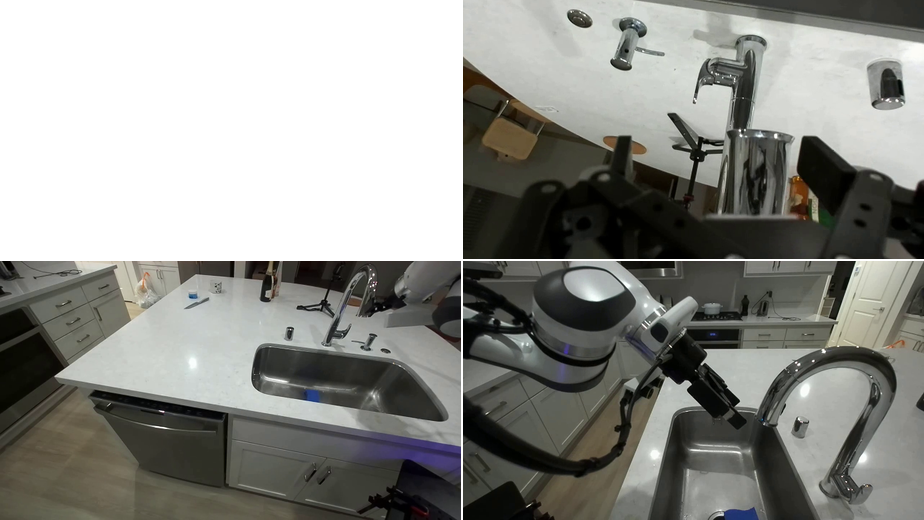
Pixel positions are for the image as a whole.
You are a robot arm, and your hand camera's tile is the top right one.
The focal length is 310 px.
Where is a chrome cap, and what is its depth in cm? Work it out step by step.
Pixel: (886, 84)
Opposite edges: (883, 59), (888, 109)
Apparent span = sqrt((888 - 883)**2 + (109 - 59)**2) = 50 px
Real span ~ 7.8 cm
Distance from the camera = focal length * real span / apparent span = 310 * 7.8 / 50 = 48.4 cm
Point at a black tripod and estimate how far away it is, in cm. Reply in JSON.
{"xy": [696, 154], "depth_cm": 101.7}
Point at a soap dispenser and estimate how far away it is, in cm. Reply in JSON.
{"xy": [627, 46], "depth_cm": 51.5}
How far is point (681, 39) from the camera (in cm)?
55.1
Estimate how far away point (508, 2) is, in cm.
57.3
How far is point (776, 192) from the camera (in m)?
0.204
